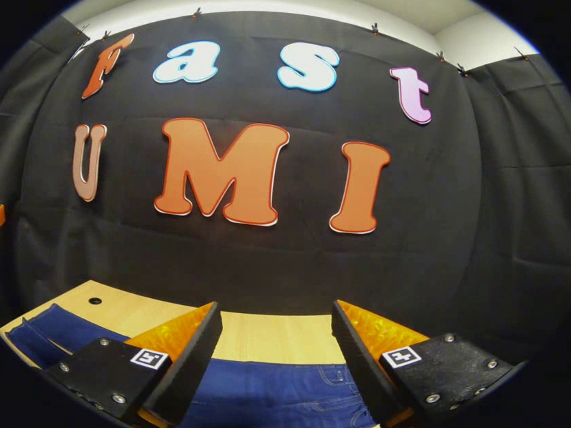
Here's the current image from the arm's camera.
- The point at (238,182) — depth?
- 52.0 centimetres
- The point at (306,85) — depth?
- 49.7 centimetres
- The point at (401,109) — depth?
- 54.7 centimetres
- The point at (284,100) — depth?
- 49.8 centimetres
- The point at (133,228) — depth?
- 51.5 centimetres
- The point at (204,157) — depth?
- 49.4 centimetres
